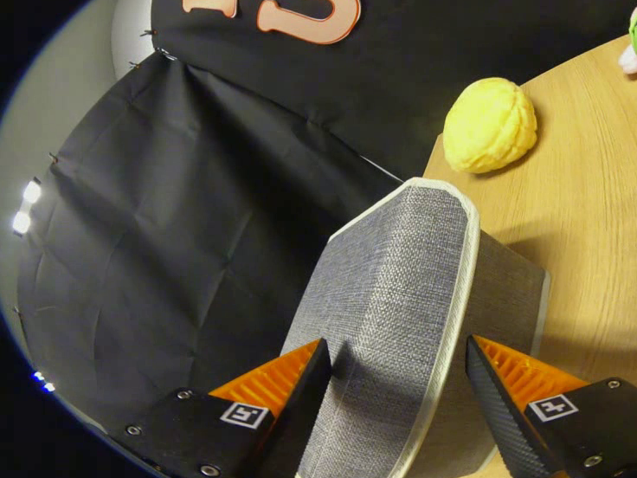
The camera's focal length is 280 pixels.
> Tell me the distance from the camera to the point at x=286, y=128. Give it in millimetres. No need to be exact.
about 923 millimeters
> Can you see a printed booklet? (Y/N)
N
> How far does the yellow plush ball lie from the point of view of this shot? Give it in millimetres. No need to be exact.
about 287 millimeters
